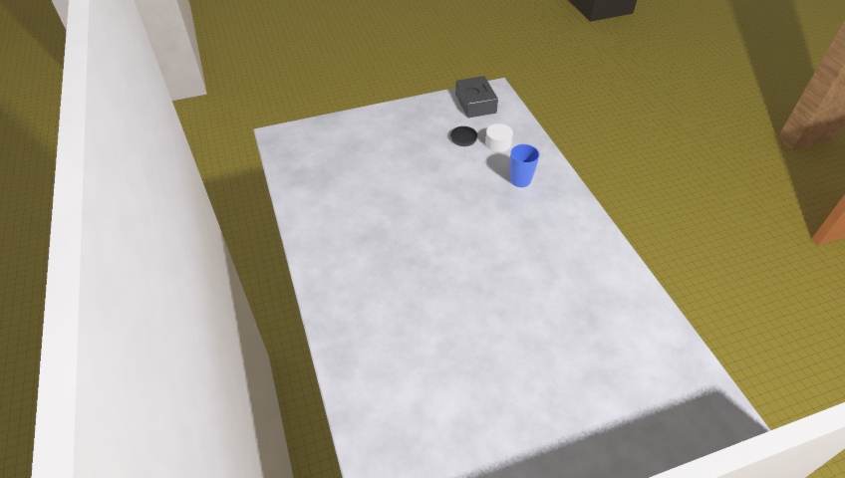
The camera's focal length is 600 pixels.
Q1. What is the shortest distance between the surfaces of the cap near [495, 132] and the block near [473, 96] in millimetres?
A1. 65 mm

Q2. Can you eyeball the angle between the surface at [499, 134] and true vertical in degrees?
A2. 89°

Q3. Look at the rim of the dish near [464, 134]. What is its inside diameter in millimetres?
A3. 49 mm

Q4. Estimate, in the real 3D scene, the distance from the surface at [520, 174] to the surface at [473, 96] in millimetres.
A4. 239 mm

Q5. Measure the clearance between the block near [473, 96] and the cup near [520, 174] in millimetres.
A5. 174 mm

